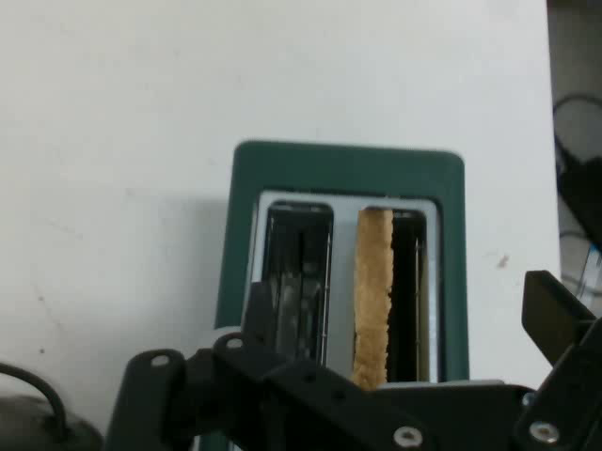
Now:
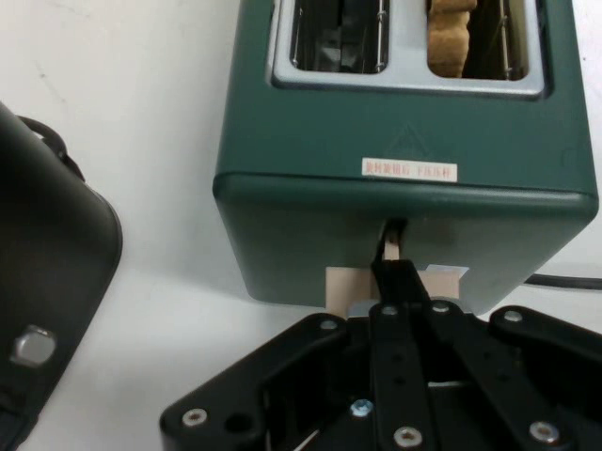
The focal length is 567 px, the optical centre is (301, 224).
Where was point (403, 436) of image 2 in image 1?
on the gripper
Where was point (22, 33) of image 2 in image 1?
[20, 253]
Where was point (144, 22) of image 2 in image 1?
[131, 241]
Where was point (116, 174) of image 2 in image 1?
[104, 401]
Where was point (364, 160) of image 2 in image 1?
out of view
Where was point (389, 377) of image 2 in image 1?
on the gripper
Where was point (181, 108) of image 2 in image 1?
[162, 331]
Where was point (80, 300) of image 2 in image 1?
out of view
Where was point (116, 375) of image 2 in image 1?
out of view
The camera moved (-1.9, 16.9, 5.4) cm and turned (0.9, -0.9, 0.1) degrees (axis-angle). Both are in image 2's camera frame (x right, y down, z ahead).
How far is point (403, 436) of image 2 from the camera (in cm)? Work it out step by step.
Match in image 1: it moves with the camera, so can't triangulate
Estimated depth ≈ 9.4 cm
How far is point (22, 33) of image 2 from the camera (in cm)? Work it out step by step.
Match in image 1: (20, 253)
Lens distortion: small
With the camera's turn undone = (20, 253) rotated by (-0.9, 0.9, -0.1) degrees = (31, 262)
Parallax in y = 262 − 33 = 229 px
Pixels from centre = 262 − 224 = 38 px
Depth = (focal length × move down − pixels from centre × move ahead) ÷ parallax = (567 × 16.9 − 38 × 5.4) ÷ 229 = (9582.3 − 205.2) ÷ 229 = 9377.1 ÷ 229 = 40.9 cm
